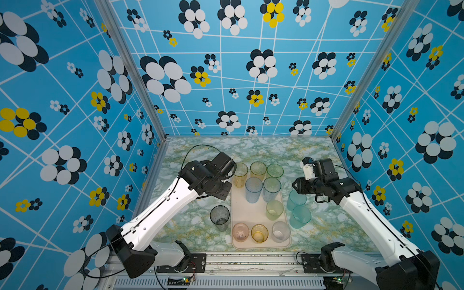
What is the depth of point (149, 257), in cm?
43.2
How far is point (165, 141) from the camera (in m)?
1.23
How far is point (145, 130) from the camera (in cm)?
106.5
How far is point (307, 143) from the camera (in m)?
1.19
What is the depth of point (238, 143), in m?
1.19
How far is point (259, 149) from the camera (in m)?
1.17
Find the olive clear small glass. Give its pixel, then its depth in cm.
(259, 233), 82.5 cm
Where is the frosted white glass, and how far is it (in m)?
(280, 232), 0.825 m
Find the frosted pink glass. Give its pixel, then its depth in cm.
(240, 231), 82.8 cm
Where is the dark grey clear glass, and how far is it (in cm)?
(220, 219), 86.7 cm
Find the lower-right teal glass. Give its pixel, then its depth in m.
(302, 216), 0.815 m
